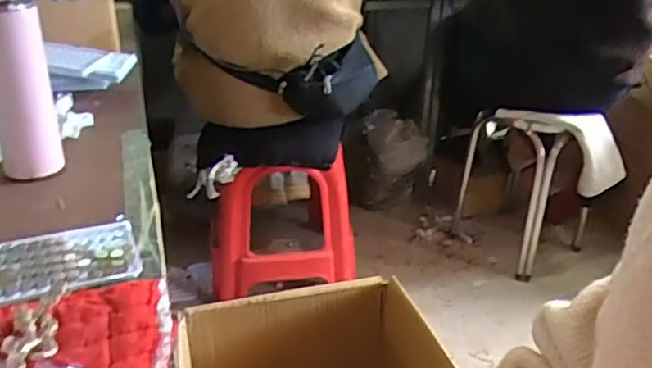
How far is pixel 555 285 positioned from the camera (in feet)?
5.851

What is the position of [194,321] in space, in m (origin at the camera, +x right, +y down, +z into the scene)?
(-0.182, 0.190, 0.860)

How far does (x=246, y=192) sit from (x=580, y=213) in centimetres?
107.5

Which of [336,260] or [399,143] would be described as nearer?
[336,260]

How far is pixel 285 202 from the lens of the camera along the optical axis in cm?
183.3

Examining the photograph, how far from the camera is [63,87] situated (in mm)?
964

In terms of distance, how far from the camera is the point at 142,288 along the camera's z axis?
535mm

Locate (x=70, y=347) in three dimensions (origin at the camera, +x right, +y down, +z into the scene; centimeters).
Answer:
(-19.4, 12.4, 47.5)

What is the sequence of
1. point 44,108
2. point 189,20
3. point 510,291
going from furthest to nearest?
point 510,291 → point 189,20 → point 44,108

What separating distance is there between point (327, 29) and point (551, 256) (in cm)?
98.8

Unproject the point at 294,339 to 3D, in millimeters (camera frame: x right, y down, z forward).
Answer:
(-47, 234, 928)

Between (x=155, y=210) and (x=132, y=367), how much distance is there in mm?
243

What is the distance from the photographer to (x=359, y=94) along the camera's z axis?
1472mm

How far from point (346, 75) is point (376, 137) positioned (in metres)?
0.720

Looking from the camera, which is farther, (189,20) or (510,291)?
(510,291)

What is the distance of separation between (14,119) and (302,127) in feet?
2.632

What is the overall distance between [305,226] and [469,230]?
0.538 m

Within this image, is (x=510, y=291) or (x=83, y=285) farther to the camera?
(x=510, y=291)

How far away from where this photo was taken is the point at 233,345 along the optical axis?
2.950ft

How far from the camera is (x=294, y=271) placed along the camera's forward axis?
157.2 centimetres

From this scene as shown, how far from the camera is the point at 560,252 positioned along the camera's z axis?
6.015 feet

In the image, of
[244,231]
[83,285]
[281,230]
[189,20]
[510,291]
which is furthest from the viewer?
[281,230]

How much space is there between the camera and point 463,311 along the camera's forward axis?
1.616 meters
